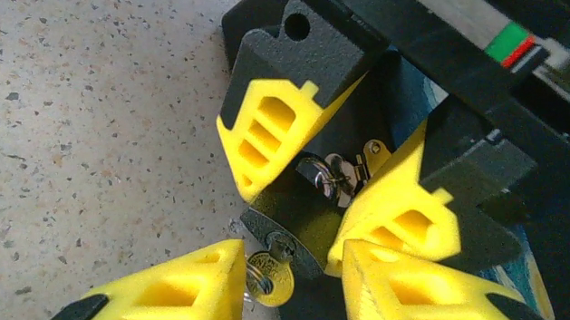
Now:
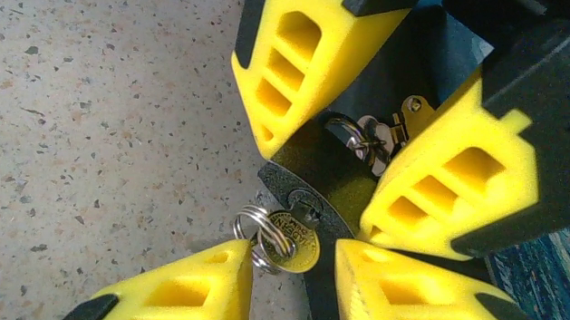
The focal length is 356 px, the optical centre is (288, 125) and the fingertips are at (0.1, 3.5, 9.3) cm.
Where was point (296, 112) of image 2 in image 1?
[273, 168]
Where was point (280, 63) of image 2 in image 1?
[260, 128]
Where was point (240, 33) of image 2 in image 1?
[226, 102]
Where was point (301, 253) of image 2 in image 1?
[278, 289]
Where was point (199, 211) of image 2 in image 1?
[177, 242]
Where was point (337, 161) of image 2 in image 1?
[307, 204]
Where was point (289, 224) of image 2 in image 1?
[268, 263]
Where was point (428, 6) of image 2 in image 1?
[384, 54]
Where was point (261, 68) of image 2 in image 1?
[243, 131]
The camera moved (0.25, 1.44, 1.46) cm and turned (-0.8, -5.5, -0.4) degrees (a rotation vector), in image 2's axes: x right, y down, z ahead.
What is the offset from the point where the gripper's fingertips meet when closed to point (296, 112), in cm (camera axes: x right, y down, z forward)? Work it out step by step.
In image 1: (273, 168)
Lens distortion: small
Corrected for the turn = (273, 168) rotated by (0.8, 5.5, 0.4) degrees = (307, 163)
Shift in y = 163 − 112 = 51 px
Pixels from centre = 163 − 125 = 38 px
Depth = (focal length × move down − pixels from centre × move ahead) ÷ shift = (356 × 1.44 − 38 × 1.46) ÷ 51 = (512.64 − 55.48) ÷ 51 = 457.16 ÷ 51 = 9.0 cm
Right of the camera = (x − centre x) × depth ÷ focal length = (296 − 288) × 9.0 ÷ 356 = 0.2 cm
Down from the camera = (y − centre y) × depth ÷ focal length = (112 − 125) × 9.0 ÷ 356 = -0.3 cm
From the fingertips = (right, down, depth) − fingertips = (0.2, -0.3, 9.0) − (0.1, 3.5, 9.3) = (0.1, -3.8, -0.3) cm
Would closing now pinch that exact spot? no
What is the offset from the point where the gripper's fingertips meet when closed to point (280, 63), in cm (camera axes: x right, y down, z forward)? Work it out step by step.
In image 1: (260, 128)
Lens distortion: small
Corrected for the turn = (260, 128) rotated by (0.8, 5.5, 0.4) degrees = (294, 123)
Shift in y = 123 − 63 = 60 px
Pixels from centre = 123 − 125 = -2 px
Depth = (focal length × move down − pixels from centre × move ahead) ÷ shift = (356 × 1.44 − (-2) × 1.46) ÷ 60 = (512.64 − (-2.92)) ÷ 60 = 515.56 ÷ 60 = 8.6 cm
Right of the camera = (x − centre x) × depth ÷ focal length = (280 − 288) × 8.6 ÷ 356 = -0.2 cm
Down from the camera = (y − centre y) × depth ÷ focal length = (63 − 125) × 8.6 ÷ 356 = -1.5 cm
From the fingertips = (right, down, depth) − fingertips = (-0.2, -1.5, 8.6) − (0.1, 3.5, 9.3) = (-0.3, -5.0, -0.7) cm
Would closing now pinch that exact spot? no
